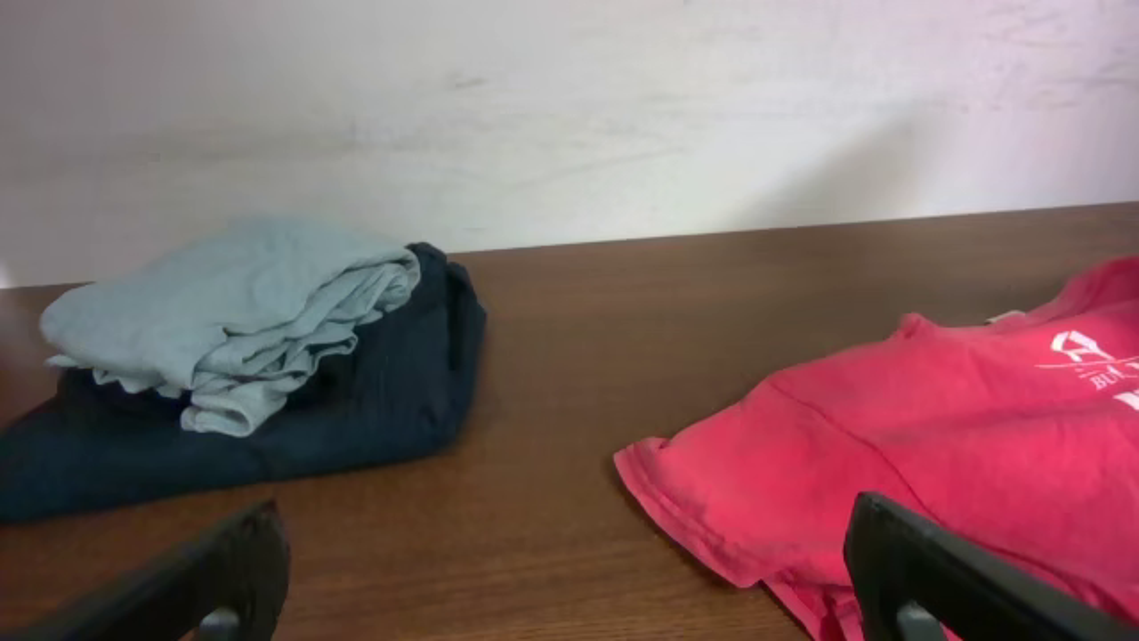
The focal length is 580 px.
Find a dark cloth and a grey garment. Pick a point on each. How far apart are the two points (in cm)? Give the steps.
Dark cloth: pixel (100, 453), depth: about 31.2 cm
Grey garment: pixel (219, 323), depth: about 32.3 cm
Offset in the image plane: about 9.2 cm
Depth offset = 32.3 - 31.2 = 1.1 cm
Distance = sqrt(offset in the image plane^2 + depth offset^2) = sqrt(9.2^2 + 1.1^2) = 9.3 cm
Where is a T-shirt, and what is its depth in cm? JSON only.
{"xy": [967, 419], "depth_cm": 32.9}
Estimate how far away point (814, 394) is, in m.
0.355
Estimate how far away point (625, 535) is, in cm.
29.6
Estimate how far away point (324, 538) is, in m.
0.303
